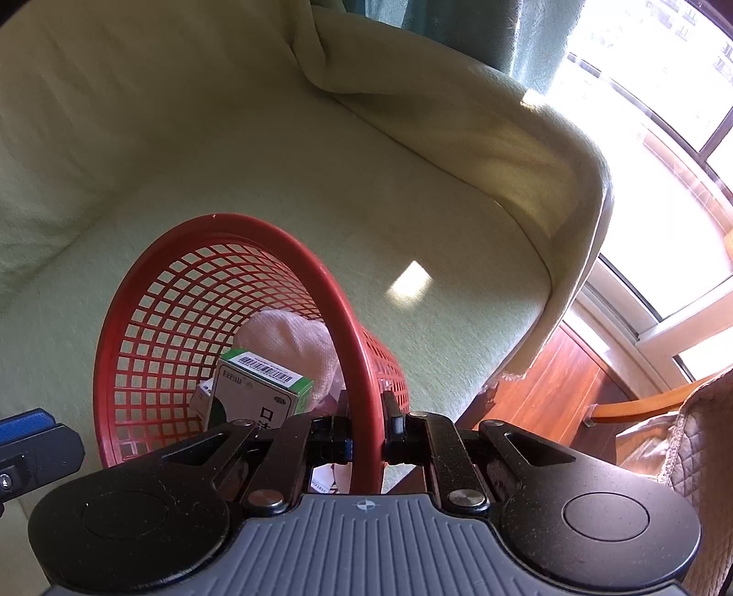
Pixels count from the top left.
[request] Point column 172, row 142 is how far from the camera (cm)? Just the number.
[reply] 43.0
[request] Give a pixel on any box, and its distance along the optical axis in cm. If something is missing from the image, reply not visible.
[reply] column 257, row 390, 18.1 cm
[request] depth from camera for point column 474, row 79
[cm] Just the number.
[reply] 33.4
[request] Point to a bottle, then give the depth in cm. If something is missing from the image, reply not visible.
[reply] not visible
